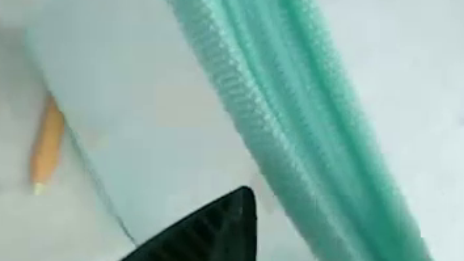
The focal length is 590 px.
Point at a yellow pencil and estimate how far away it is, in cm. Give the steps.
Pixel: (51, 131)
Endpoints: (35, 192), (58, 108)
Size in the image = sqrt((58 - 35)^2 + (192 - 108)^2) = 87 px
Actual size: about 4.2 cm
Distance = focal length * actual size / size in the image = 590 * 4.2 / 87 = 28.5 cm
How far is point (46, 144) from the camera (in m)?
0.29
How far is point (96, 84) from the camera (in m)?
0.31
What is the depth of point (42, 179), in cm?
28.6
